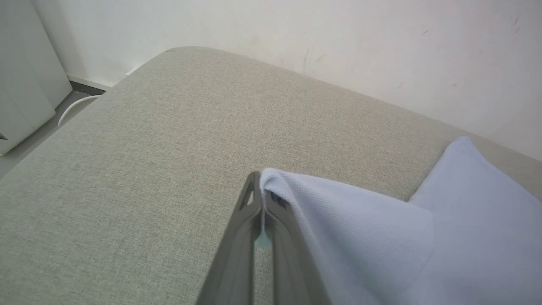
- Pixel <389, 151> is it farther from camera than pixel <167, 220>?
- Yes.
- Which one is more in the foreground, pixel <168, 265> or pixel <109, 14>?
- Pixel <168, 265>.
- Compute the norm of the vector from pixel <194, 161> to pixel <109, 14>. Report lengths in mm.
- 658 millimeters.
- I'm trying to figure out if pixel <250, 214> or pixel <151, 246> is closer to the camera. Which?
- Pixel <250, 214>.
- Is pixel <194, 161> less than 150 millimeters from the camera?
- No.
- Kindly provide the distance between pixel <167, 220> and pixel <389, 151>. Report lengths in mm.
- 293 millimeters.
